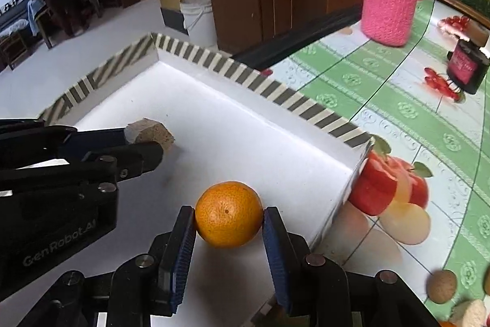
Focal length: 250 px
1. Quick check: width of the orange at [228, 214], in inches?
1.2 in
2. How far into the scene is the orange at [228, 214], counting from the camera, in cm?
10.7 cm
